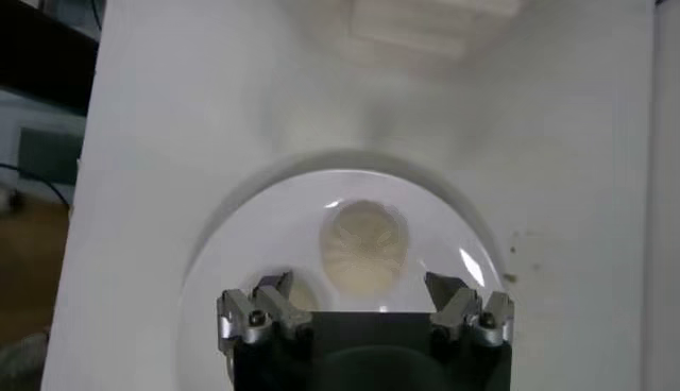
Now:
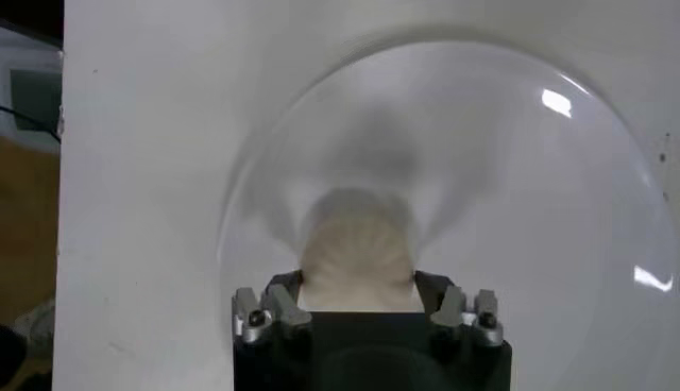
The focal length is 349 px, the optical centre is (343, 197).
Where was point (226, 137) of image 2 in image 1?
[189, 225]
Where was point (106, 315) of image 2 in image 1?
[83, 358]
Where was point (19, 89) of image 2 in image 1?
[26, 146]
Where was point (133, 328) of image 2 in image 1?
[103, 370]
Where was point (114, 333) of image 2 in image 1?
[87, 373]
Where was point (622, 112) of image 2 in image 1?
[483, 215]
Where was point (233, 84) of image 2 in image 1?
[197, 186]
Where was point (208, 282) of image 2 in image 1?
[166, 334]
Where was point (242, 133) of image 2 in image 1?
[201, 222]
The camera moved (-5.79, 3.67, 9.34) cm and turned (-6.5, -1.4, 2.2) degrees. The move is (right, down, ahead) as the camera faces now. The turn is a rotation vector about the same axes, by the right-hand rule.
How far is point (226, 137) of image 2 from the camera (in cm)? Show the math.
Match in image 1: (189, 225)
Lens distortion: small
Without the rotation = (189, 225) rotated by (6.5, 1.4, -2.2) degrees = (200, 191)
Disparity in y = 191 - 137 = 54 px
Pixels from centre = 191 - 197 = -6 px
Depth = (focal length × move down - pixels from centre × move ahead) / disparity = (349 × 3.67 - (-6) × 9.34) / 54 = (1280.83 - (-56.04)) / 54 = 1336.87 / 54 = 24.8 cm
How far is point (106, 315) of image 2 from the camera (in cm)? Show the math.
Match in image 1: (83, 358)
Lens distortion: small
Without the rotation = (83, 358) rotated by (6.5, 1.4, -2.2) degrees = (112, 319)
Disparity in x = 112 - 106 = 6 px, too small to triangulate
Depth ≈ 25.1 cm
